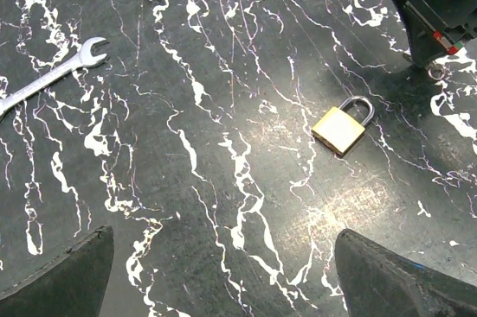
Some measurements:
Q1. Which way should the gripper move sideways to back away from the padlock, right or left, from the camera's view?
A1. left

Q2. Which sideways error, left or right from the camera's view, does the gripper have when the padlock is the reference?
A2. left

